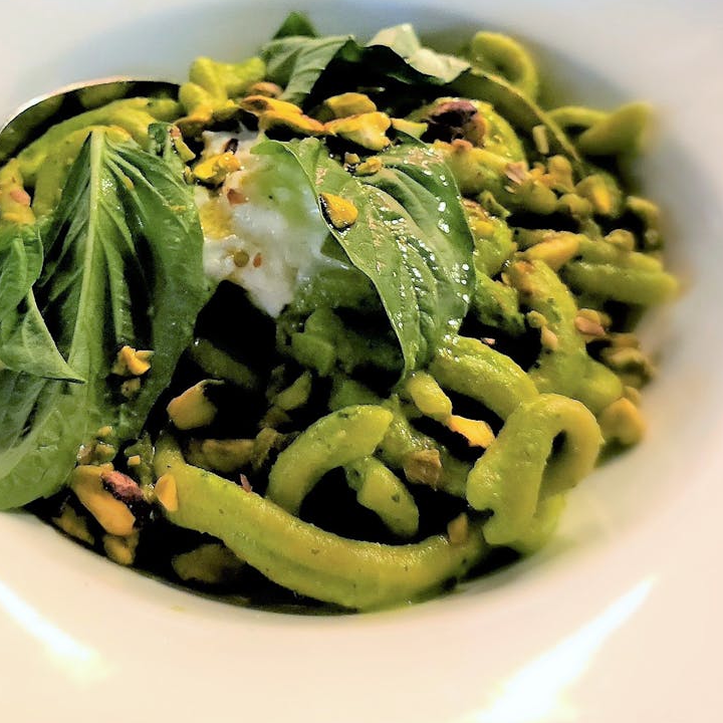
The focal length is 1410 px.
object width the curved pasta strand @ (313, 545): 0.5 in
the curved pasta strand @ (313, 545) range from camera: 9.7 in
